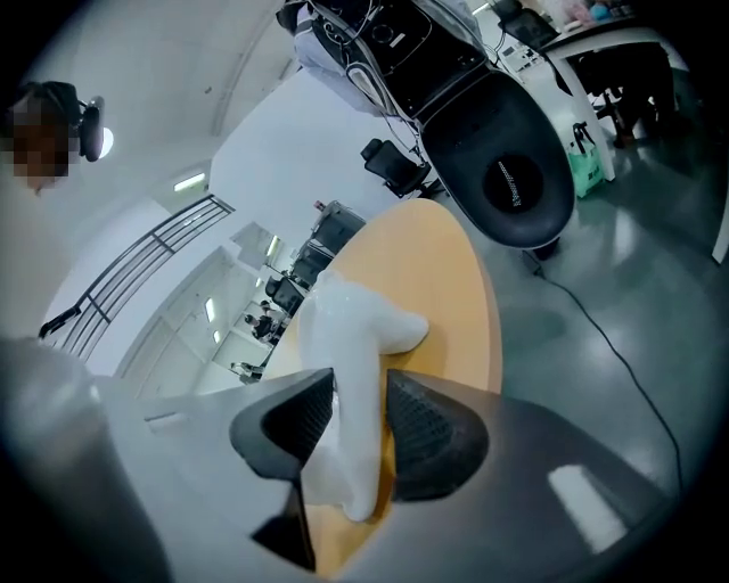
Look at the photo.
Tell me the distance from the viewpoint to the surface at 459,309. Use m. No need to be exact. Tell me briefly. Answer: Somewhere near 0.1 metres.
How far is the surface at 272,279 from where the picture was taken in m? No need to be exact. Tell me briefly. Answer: Maybe 1.9 metres.
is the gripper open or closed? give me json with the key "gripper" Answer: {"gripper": "open"}
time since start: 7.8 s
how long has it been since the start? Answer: it's been 7.8 s since the start.
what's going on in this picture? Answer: a gripper with black fingers is over a soft-looking white object on a rounded wooden table, in a room with office chairs, a railing and a person at the left edge.
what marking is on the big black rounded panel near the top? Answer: it has a dark circle with small pale lettering across it.
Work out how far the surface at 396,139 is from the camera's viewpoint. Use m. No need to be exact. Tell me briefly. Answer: About 1.6 metres from the camera.
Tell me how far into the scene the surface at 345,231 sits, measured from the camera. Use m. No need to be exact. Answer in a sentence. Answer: I'd say 2.0 metres.
